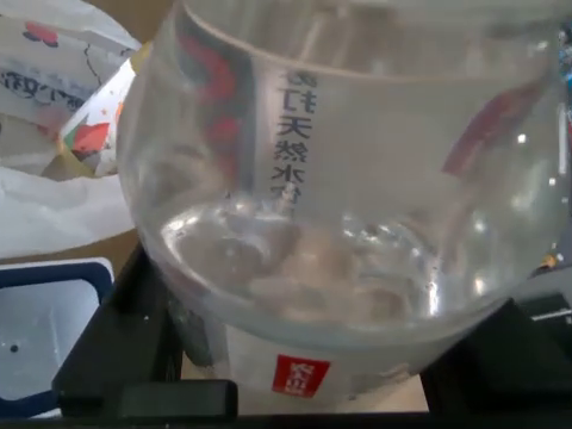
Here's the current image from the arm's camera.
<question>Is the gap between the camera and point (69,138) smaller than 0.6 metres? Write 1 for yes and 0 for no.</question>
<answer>1</answer>
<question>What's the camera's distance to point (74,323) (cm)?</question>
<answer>24.1 centimetres from the camera.</answer>
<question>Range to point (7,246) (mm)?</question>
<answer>Roughly 217 millimetres from the viewpoint.</answer>
